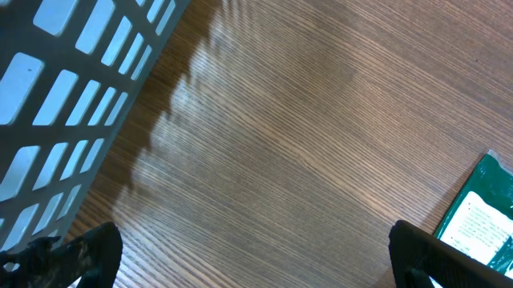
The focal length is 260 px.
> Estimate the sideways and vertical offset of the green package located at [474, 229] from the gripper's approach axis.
0.200 metres right, then 0.101 metres down
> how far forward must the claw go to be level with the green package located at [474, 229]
about 0.108 metres
